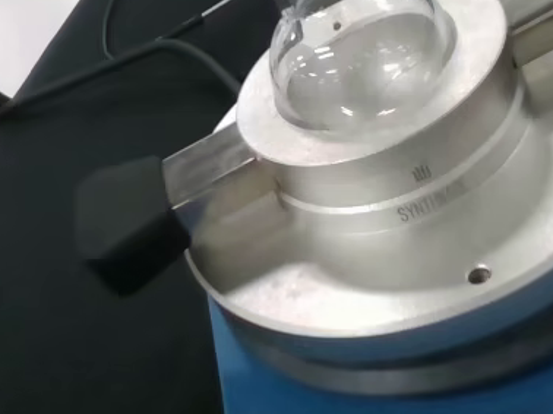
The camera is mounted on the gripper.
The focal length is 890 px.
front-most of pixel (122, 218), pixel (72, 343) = pixel (122, 218)
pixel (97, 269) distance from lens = 24.9 cm
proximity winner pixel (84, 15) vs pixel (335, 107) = pixel (335, 107)
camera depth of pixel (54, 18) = 236.0 cm
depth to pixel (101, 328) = 40.9 cm
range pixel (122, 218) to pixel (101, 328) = 16.7 cm
